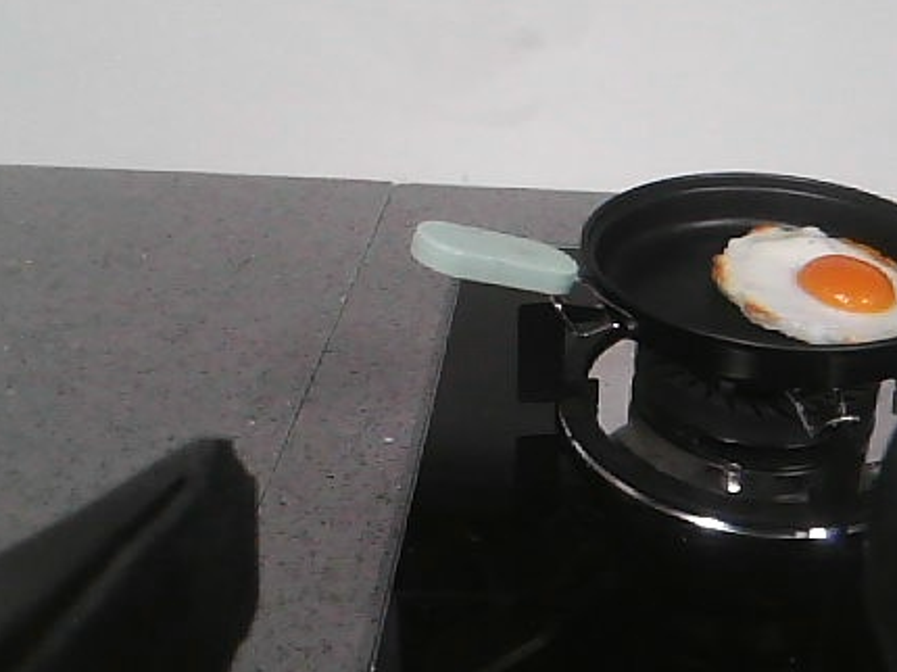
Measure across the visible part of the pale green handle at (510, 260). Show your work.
Physical size ≈ 6.3 cm
Opposite edges: (412, 242), (576, 273)
Size in the image = √((576 − 412)² + (273 − 242)²) = 167 px
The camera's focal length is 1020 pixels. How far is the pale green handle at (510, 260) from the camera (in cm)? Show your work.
Distance = focal length × physical size / size in the image = 1020 × 6.3 / 167 = 38.5 cm
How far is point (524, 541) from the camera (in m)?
0.40
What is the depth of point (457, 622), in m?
0.36
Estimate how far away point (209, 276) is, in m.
0.58
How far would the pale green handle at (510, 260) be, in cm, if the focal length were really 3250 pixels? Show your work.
Distance = focal length × physical size / size in the image = 3250 × 6.3 / 167 = 122.6 cm
